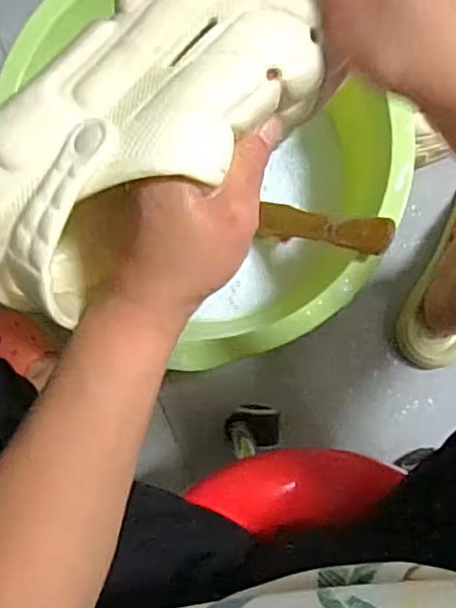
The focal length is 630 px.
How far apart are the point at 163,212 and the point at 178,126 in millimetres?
37

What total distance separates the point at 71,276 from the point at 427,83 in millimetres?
208

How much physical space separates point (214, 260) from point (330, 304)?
28.0 centimetres

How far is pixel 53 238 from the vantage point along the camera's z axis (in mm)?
277

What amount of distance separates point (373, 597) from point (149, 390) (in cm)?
14.0

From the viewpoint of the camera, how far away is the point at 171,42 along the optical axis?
29.1 centimetres

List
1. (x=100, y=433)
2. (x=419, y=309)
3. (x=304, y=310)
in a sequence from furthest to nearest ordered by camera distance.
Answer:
(x=419, y=309), (x=304, y=310), (x=100, y=433)

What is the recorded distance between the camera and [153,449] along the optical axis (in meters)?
0.709

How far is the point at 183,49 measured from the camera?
289 mm

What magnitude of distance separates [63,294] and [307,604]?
206 mm

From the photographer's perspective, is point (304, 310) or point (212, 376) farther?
point (212, 376)

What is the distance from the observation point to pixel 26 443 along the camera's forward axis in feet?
0.964

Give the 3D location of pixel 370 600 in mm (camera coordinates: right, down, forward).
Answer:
(61, 127, 260)

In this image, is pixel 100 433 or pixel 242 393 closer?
pixel 100 433

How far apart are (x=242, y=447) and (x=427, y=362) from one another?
24.5 centimetres

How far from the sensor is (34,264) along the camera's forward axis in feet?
0.932

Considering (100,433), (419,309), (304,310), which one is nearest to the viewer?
(100,433)

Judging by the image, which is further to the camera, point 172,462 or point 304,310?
point 172,462

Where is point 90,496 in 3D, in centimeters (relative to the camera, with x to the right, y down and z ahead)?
(-6.7, 9.4, 29.7)

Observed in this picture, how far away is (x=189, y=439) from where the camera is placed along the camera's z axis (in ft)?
2.353

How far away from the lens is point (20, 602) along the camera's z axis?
27.7cm

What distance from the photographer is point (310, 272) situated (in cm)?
68.8

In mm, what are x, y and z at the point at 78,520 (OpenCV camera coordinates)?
(-72, 105, 294)
